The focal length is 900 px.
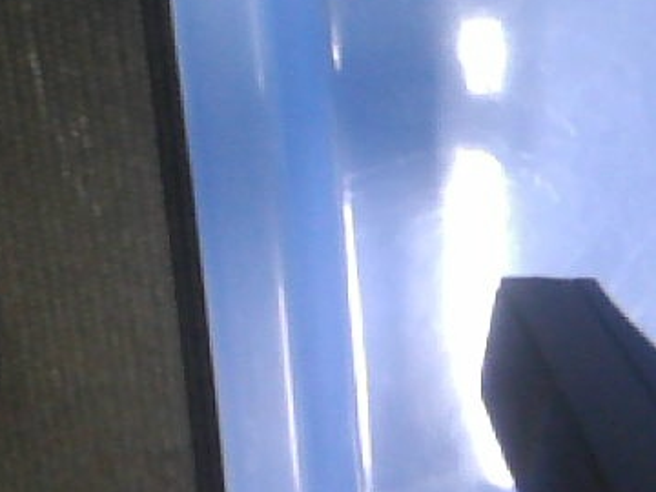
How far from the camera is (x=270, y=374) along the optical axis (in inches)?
6.57

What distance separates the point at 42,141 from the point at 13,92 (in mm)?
11

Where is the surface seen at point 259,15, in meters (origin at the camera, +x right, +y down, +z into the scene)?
(-0.011, -0.039, 0.150)

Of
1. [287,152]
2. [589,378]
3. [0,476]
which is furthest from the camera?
[0,476]

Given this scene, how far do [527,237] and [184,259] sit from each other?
6.7 cm

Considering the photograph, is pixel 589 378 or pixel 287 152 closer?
pixel 589 378

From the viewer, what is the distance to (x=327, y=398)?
17.8cm

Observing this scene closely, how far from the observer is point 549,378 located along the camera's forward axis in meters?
0.101

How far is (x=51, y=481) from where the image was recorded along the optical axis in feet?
0.650

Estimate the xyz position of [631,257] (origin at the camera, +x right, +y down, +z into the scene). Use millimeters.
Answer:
(56, 2, 177)

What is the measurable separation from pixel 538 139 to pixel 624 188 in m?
0.018

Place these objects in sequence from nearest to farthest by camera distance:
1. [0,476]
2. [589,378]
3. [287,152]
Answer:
[589,378]
[287,152]
[0,476]

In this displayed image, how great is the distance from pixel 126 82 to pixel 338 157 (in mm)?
45

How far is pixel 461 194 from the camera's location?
170 mm

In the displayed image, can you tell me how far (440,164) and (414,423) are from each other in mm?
52

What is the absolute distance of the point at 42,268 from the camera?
18.0 centimetres

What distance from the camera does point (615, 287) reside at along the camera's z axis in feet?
0.586

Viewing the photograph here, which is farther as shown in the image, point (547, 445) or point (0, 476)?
point (0, 476)

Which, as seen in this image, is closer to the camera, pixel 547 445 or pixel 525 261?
pixel 547 445

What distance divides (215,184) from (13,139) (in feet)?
0.158

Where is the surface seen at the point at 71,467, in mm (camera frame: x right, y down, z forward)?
(-55, 47, 197)

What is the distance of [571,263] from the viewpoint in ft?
0.578

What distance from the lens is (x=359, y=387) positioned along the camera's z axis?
7.06 inches
